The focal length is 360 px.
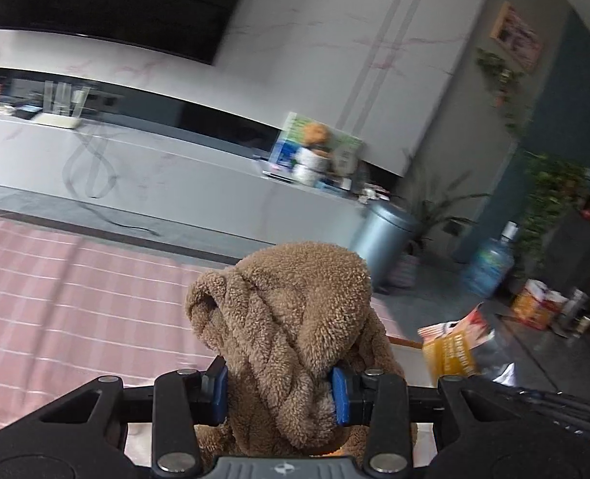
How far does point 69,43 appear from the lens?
3.958 ft

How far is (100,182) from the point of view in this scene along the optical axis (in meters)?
1.331

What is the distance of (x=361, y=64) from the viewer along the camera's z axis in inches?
63.55

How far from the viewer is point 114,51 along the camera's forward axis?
4.254 ft

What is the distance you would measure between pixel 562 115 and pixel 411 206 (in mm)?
1467

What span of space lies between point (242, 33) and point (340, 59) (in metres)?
0.477

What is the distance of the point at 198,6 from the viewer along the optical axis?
1.221 metres

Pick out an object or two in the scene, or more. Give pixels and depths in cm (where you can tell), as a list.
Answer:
- bag [456,345]: 24.5 cm
- brown fuzzy knotted plush [287,326]: 12.7 cm
- water jug [487,266]
- pink checked cloth [16,306]: 34.0 cm

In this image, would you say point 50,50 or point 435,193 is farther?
point 435,193

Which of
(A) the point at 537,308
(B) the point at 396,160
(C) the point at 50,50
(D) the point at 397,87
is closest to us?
(C) the point at 50,50

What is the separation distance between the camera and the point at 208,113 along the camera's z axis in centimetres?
157.4

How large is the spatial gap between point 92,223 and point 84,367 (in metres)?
1.109

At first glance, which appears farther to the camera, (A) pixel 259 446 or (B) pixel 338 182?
(B) pixel 338 182

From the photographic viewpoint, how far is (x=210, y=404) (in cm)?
9.5

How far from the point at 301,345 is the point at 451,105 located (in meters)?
2.119

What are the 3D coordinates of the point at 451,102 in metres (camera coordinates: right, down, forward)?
(0.900, -0.808, 1.845)

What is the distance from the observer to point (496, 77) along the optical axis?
1.801m

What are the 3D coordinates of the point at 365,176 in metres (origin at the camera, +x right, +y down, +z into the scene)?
(0.371, -0.338, 1.884)
